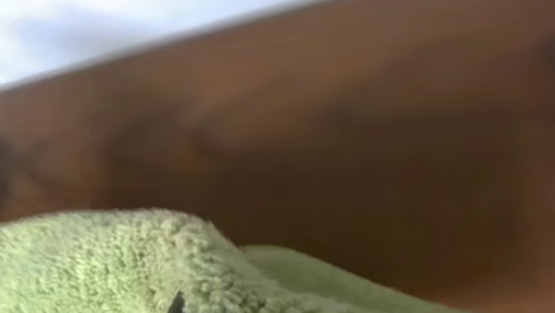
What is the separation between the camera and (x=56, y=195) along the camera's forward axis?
1.387 feet

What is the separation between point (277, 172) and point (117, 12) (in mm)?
225

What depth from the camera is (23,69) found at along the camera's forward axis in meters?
0.51

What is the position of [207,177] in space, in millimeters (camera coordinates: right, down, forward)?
(-54, 16, 369)

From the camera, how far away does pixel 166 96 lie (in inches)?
16.35

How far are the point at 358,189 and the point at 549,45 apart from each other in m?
0.14

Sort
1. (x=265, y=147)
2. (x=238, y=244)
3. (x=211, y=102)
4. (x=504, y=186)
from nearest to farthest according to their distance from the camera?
1. (x=504, y=186)
2. (x=238, y=244)
3. (x=265, y=147)
4. (x=211, y=102)

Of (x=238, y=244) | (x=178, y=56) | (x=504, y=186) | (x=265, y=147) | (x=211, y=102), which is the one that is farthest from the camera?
(x=178, y=56)

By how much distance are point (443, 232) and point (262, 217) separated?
114 millimetres

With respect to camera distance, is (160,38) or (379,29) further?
(160,38)

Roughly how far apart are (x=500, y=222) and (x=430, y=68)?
10.8cm

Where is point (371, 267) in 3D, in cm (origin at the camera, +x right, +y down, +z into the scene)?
(5.5, 6.6, 30.3)

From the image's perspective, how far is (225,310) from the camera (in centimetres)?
7.4

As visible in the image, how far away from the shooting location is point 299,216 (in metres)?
0.33

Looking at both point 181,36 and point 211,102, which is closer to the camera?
point 211,102

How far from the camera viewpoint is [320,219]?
325 mm

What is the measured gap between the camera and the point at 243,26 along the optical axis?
0.41 metres

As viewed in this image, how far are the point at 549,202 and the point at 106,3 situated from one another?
370 mm

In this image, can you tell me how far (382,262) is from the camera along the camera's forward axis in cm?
30.2

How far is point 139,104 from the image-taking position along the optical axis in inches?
16.74

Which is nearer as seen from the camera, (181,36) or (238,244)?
(238,244)

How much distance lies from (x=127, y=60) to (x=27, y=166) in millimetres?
146

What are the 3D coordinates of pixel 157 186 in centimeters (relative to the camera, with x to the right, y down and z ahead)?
(-9.7, 2.4, 38.3)
